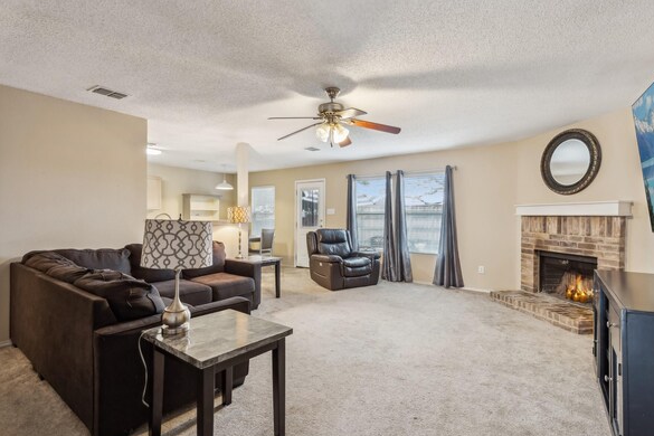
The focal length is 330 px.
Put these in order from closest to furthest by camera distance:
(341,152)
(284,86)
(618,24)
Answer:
1. (618,24)
2. (284,86)
3. (341,152)

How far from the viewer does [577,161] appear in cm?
409

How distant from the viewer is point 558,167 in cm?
434

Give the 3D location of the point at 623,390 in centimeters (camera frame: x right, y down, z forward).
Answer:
(137, 80, 156)

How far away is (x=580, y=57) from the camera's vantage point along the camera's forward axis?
2431 millimetres

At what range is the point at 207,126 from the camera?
4.32 meters

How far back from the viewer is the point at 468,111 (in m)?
3.67

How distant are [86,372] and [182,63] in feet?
7.12

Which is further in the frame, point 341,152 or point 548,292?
point 341,152

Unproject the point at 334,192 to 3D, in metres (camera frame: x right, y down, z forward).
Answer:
(0.16, -0.54, 7.18)

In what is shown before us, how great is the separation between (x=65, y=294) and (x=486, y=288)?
17.7ft

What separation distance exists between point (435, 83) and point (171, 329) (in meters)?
2.75

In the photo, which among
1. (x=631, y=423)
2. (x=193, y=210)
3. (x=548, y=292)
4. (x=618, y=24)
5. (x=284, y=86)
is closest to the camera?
(x=631, y=423)

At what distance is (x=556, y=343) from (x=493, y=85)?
2.44 meters

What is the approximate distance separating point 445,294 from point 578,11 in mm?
3999

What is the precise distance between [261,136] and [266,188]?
3665mm

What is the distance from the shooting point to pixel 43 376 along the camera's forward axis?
2265mm

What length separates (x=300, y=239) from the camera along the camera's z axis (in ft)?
25.3

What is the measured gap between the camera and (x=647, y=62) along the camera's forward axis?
2492 mm

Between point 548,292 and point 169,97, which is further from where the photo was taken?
point 548,292

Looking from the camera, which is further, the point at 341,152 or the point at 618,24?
the point at 341,152

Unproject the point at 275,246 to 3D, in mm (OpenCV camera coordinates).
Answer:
(-1288, 713, 8231)

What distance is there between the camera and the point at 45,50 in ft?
7.72
